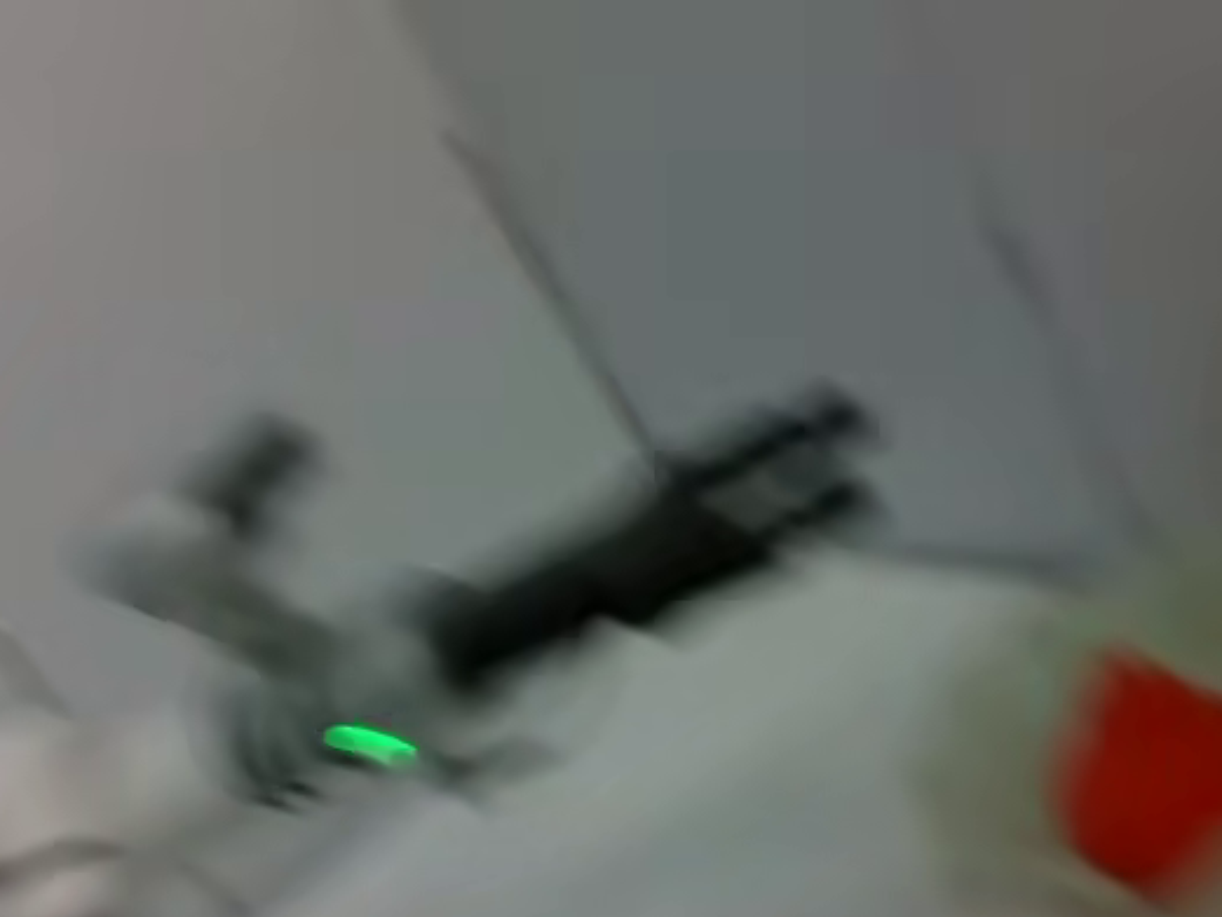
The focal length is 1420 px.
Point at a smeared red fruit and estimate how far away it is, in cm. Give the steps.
Position in the image: (1169, 770)
Opposite edges: (1129, 884), (1220, 694)
Span in pixels = sqrt((1220 - 1129)**2 + (884 - 694)**2) = 211 px
Actual span ~ 8.1 cm
Depth = focal length * actual span / span in pixels = 1420 * 8.1 / 211 = 54.5 cm
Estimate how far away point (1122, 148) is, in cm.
55.4
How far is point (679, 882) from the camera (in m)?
0.76
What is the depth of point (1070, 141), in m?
0.57
